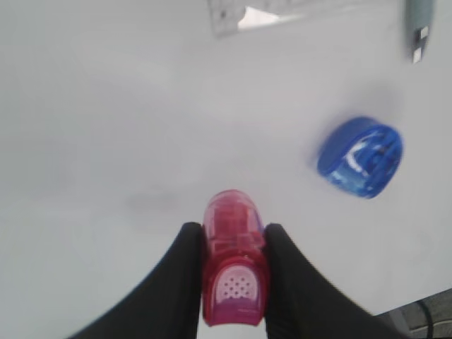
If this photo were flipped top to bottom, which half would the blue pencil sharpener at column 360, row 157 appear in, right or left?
right
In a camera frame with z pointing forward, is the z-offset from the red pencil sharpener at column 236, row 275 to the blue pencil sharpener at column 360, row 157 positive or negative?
positive
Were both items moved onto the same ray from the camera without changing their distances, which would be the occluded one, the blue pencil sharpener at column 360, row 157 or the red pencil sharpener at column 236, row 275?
the blue pencil sharpener
